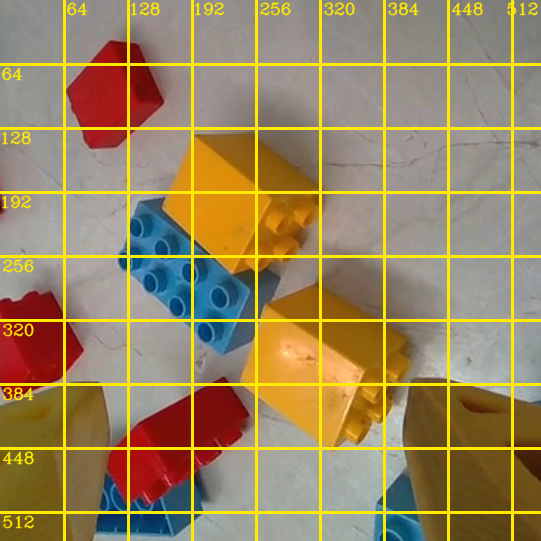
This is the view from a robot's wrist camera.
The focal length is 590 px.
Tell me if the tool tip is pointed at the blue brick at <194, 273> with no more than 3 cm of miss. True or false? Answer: false
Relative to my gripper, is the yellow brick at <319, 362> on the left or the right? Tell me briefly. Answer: My answer: right.
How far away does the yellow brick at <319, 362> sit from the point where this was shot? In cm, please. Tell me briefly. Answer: Depth: 17.8 cm.
